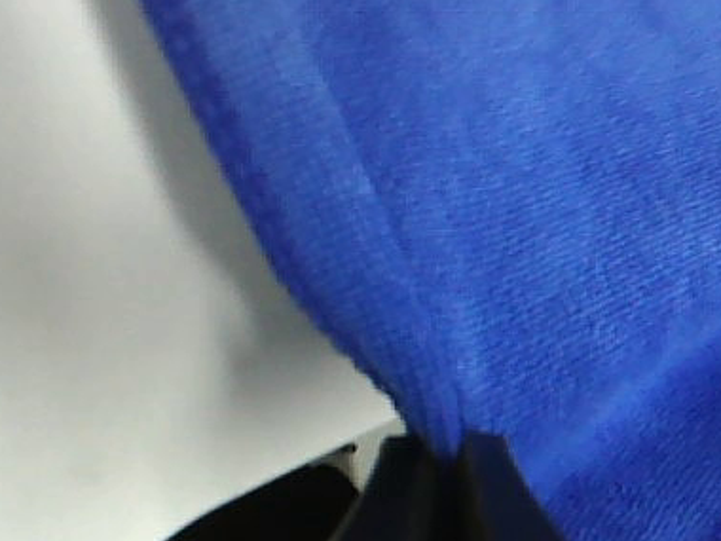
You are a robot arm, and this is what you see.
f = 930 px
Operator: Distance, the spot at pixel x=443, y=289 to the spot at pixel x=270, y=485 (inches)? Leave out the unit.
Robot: 1.9
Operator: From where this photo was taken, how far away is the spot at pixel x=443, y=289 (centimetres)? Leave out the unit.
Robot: 15.9
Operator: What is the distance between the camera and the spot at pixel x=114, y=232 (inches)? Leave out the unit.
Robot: 5.8
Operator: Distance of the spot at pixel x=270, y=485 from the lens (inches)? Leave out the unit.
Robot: 6.7
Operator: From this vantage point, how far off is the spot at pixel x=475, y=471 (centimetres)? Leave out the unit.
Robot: 10.4
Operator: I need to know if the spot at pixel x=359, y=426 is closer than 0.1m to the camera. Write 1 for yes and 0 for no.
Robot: 0
